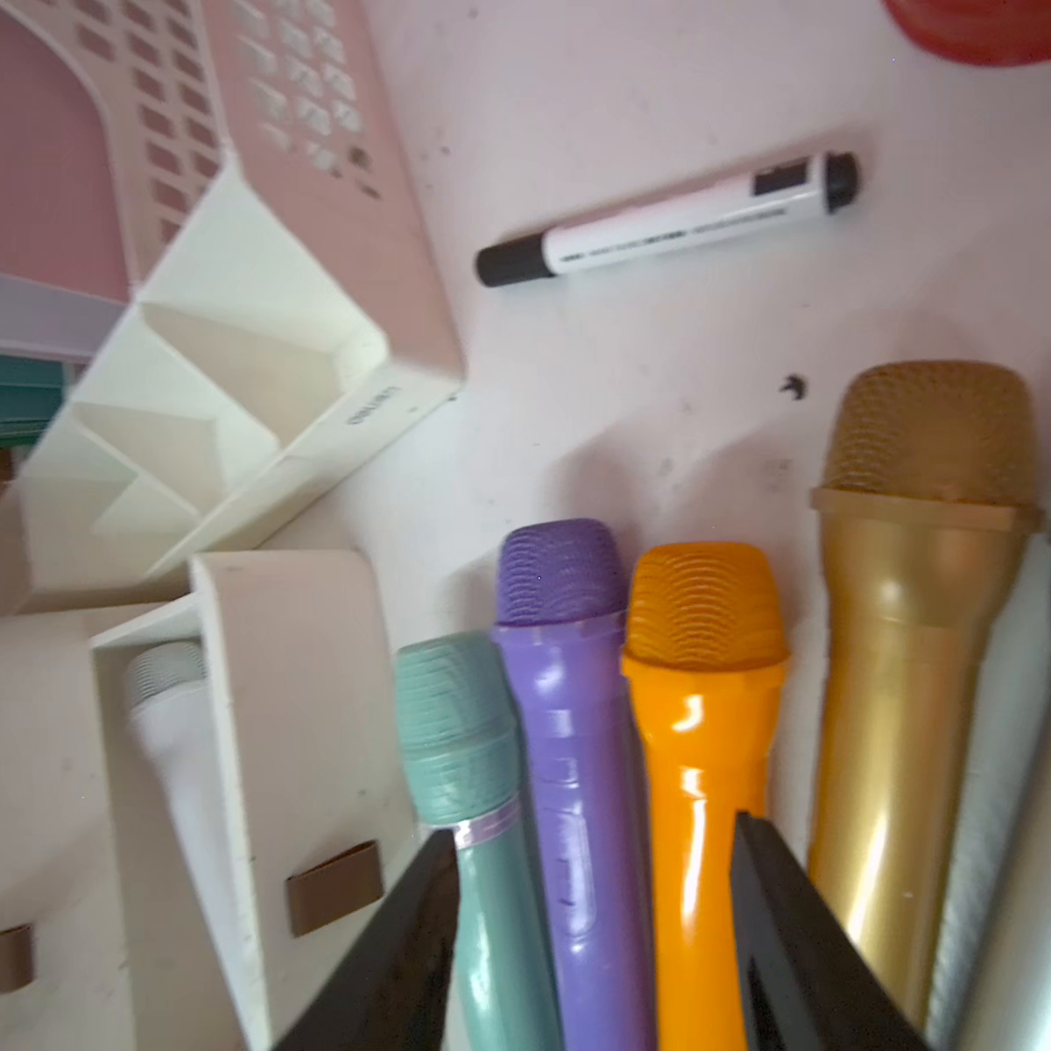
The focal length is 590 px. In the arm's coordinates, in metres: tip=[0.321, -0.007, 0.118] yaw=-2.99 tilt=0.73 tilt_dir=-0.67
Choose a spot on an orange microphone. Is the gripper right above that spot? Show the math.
Orange microphone: pixel (705, 654)
Where the gripper would land: (742, 740)
Gap right in the image ≈ -0.008 m
Gap up in the image ≈ 0.021 m
Image right, in the arm's axes = (cos(yaw), sin(yaw)) = (cos(-2.99), sin(-2.99)) = (-0.989, -0.151)
Image up, in the arm's axes = (-sin(yaw), cos(yaw)) = (0.151, -0.989)
Move = gap right × image right + gap up × image up = -0.008 × (-0.989, -0.151) + 0.021 × (0.151, -0.989) = (0.011, -0.020) m
Target = tip + move = (0.321, -0.007) + (0.011, -0.020) = (0.332, -0.027) m
Distance to move = √(0.011² + (-0.020)²) = 0.023 m
Lined up (within 0.02 m)? 0.023 ≥ 0.02, so no
